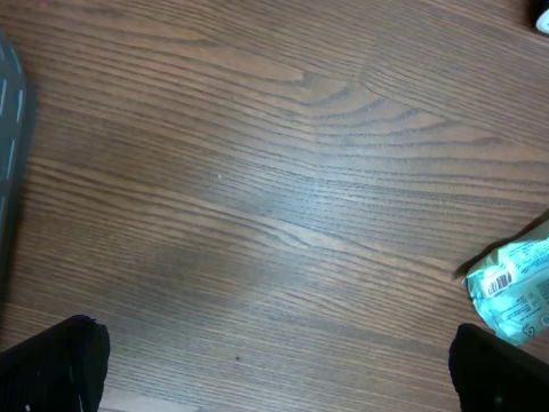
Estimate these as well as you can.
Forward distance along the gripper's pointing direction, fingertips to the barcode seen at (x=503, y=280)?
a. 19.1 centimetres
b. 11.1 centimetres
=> a
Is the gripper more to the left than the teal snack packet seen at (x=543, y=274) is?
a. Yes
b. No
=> a
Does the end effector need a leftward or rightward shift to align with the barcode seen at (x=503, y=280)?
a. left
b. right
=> b
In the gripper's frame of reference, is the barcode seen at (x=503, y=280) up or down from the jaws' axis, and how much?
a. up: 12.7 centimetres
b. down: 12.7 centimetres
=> b
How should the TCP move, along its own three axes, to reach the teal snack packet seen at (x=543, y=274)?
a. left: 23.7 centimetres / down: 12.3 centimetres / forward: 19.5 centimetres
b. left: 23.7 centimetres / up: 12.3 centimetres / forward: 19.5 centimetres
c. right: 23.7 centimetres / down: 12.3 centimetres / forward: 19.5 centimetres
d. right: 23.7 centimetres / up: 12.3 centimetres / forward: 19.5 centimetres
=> c
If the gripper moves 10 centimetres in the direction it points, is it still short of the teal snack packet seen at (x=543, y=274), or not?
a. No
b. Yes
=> b
